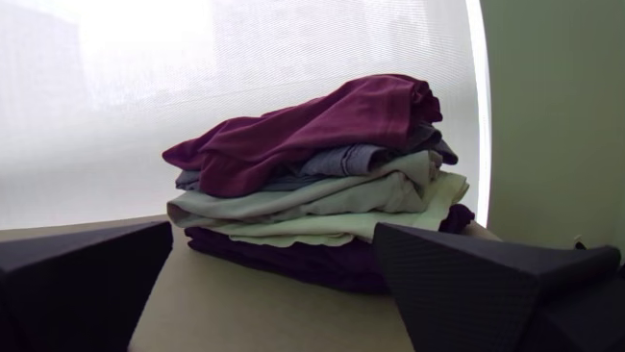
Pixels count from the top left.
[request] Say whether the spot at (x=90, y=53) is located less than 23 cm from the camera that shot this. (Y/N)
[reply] N
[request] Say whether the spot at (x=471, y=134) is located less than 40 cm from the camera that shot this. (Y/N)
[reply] N
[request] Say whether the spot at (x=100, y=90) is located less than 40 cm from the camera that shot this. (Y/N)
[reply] N
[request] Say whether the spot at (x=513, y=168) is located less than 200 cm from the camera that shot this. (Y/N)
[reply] Y
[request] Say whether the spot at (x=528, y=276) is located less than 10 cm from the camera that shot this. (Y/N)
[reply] Y
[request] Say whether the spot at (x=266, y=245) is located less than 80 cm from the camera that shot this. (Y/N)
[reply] Y
